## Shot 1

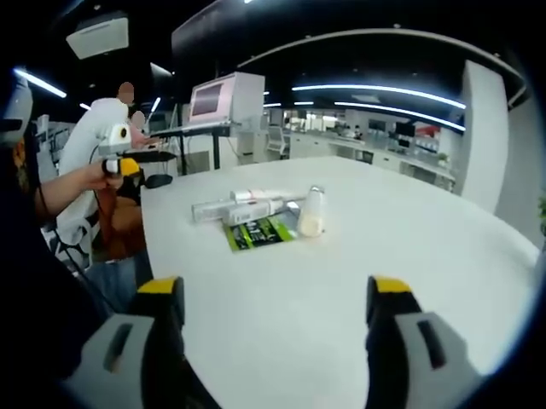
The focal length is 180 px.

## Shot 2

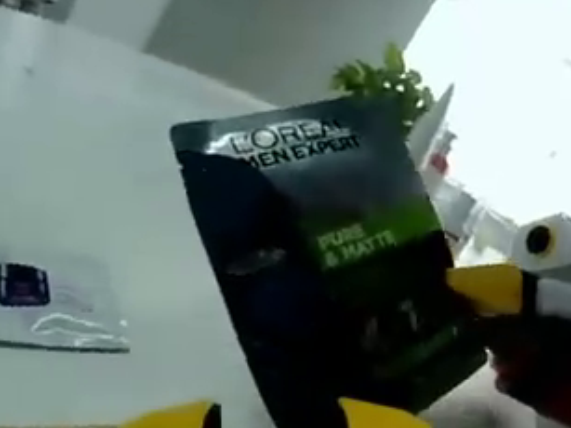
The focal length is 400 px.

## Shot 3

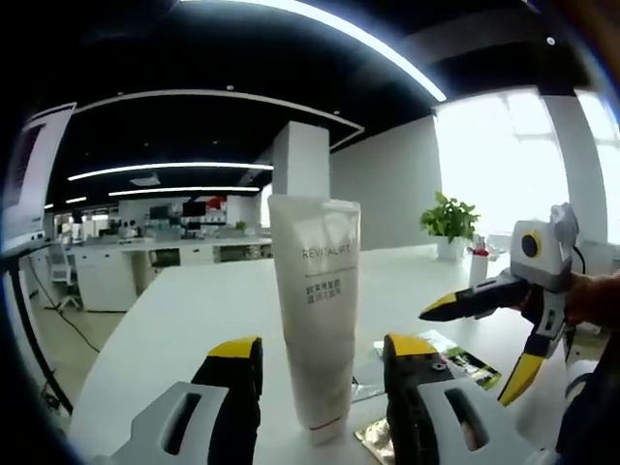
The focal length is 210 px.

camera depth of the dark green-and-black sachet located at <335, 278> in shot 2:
0.167 m
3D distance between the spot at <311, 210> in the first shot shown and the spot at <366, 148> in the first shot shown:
2.458 m
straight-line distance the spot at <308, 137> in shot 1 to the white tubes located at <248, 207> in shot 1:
2.838 m
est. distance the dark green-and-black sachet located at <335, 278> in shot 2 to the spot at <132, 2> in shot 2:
2.846 m
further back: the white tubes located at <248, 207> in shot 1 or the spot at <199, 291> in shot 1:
The white tubes located at <248, 207> in shot 1
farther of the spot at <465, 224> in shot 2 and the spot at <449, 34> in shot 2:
The spot at <449, 34> in shot 2
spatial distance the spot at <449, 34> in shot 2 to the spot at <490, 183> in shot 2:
0.975 m
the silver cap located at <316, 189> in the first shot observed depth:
0.371 m
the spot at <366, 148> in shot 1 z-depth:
2.253 m
